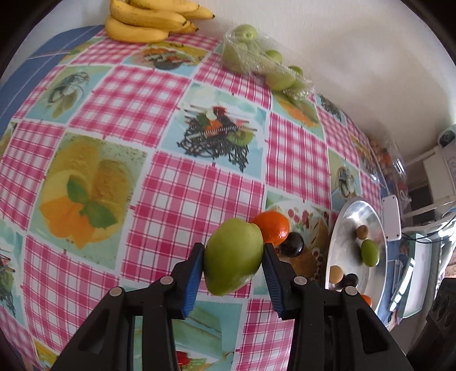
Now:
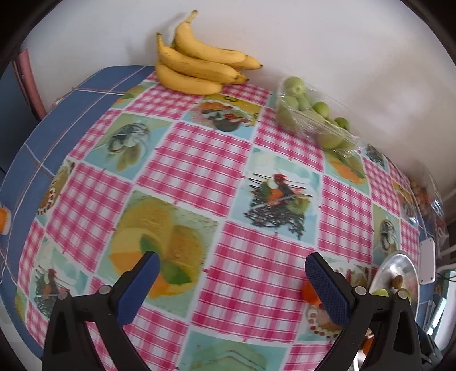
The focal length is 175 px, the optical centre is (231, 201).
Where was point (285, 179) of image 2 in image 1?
[226, 111]
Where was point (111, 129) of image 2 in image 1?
[53, 83]
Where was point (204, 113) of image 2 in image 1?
[146, 56]
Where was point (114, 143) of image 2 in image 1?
[54, 94]
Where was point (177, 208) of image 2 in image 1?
[105, 143]
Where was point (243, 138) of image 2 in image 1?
[182, 75]
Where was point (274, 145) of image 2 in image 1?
[216, 81]
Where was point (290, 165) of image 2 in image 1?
[233, 100]
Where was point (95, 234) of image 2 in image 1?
[28, 187]
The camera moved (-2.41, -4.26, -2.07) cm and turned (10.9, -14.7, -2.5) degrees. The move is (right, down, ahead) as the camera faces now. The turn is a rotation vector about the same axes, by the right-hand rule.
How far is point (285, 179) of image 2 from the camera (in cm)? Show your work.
Same point in image 1: (226, 111)
Lens distortion: too large to triangulate
Depth by eye ≈ 23.8 cm
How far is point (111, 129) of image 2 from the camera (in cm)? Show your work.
Same point in image 1: (53, 83)
Lens distortion: too large to triangulate
Depth by eye ≈ 23.1 cm
